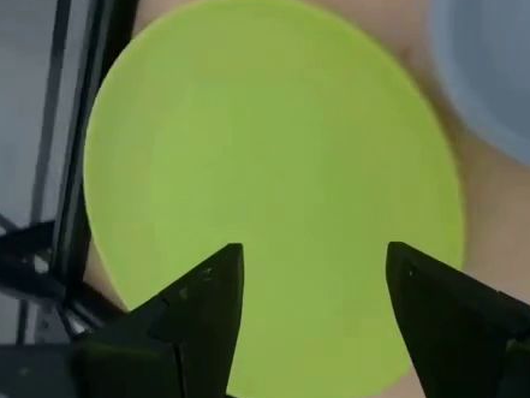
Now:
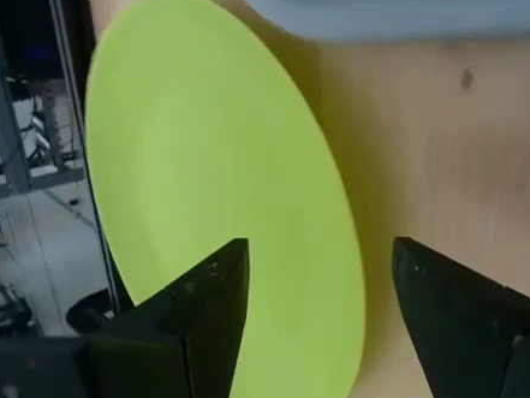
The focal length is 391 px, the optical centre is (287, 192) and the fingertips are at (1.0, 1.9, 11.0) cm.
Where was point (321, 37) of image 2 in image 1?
[491, 140]
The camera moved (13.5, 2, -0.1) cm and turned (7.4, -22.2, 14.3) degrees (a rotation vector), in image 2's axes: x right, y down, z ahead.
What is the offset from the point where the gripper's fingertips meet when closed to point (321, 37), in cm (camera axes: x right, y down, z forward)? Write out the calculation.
Same point in image 1: (491, 140)
Lens distortion: small
Without the rotation = (491, 140) rotated by (-7.4, 22.2, -14.3) degrees = (716, 94)
Shift in x = 716 - 321 = 395 px
Pixels from centre = 716 - 287 = 429 px
Depth = (focal length × move right - pixels from centre × move ahead) / shift = (391 × 13.5 - 429 × (-0.1)) / 395 = (5278.5 - (-42.9)) / 395 = 5321.4 / 395 = 13.5 cm
Right of the camera = (x - centre x) × depth / focal length = (321 - 287) × 13.5 / 391 = 1.2 cm
Down from the camera = (y - centre y) × depth / focal length = (37 - 192) × 13.5 / 391 = -5.4 cm
From the fingertips = (right, down, depth) - fingertips = (1.2, -5.4, 13.5) - (1.0, 1.9, 11.0) = (0.2, -7.3, 2.5) cm
Between the fingers? no
